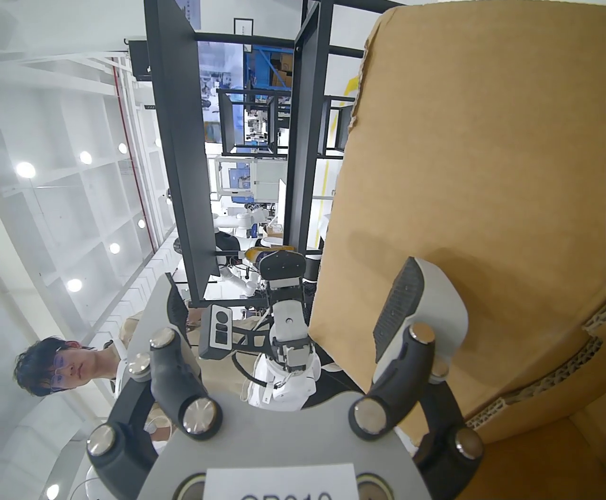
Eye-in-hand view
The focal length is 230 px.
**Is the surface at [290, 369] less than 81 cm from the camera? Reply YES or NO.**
YES

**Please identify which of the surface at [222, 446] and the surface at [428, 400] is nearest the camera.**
the surface at [222, 446]

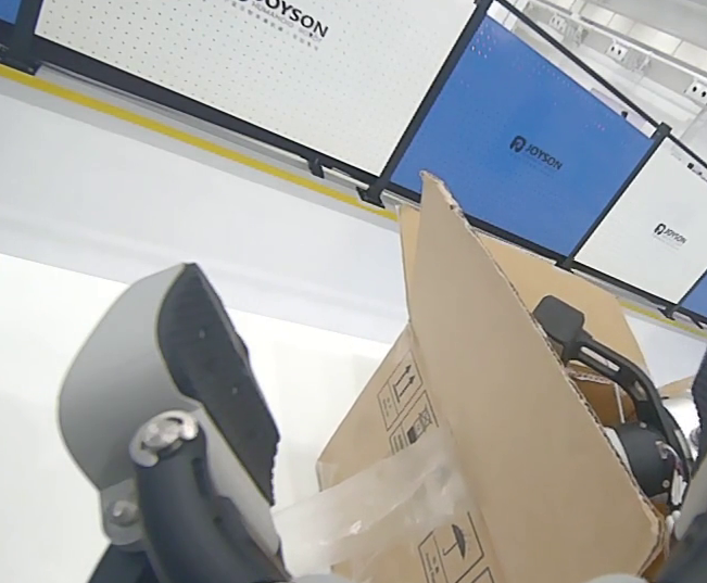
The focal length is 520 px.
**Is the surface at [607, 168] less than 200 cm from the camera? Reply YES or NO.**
NO

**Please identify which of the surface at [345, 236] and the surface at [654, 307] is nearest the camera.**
the surface at [345, 236]

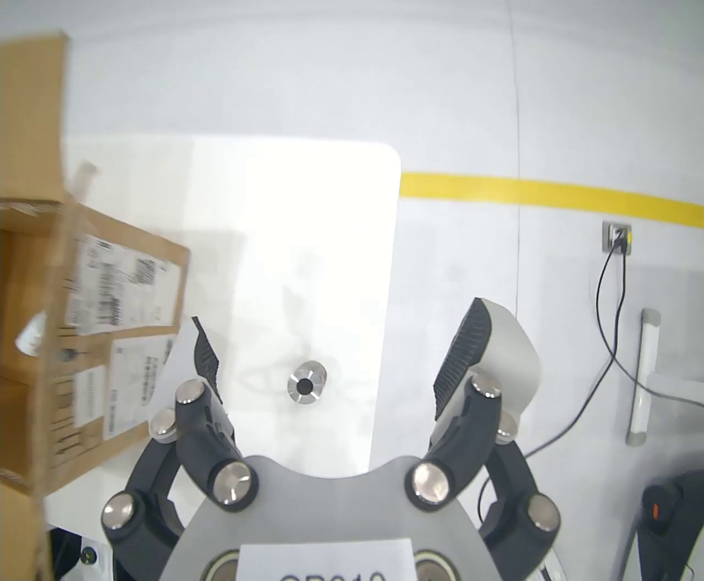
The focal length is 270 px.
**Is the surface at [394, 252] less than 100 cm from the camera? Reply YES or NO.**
YES

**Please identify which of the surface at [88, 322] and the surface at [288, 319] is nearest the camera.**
the surface at [88, 322]

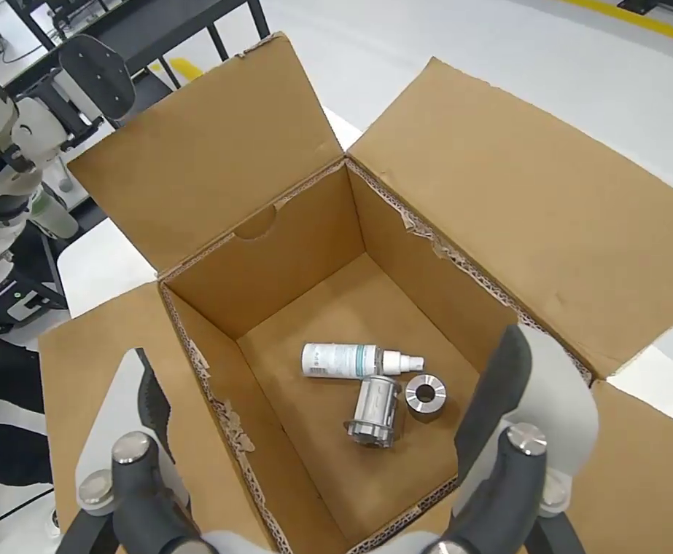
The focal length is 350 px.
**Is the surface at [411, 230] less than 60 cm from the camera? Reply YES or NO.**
YES

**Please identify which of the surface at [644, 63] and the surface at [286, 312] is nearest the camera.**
the surface at [286, 312]

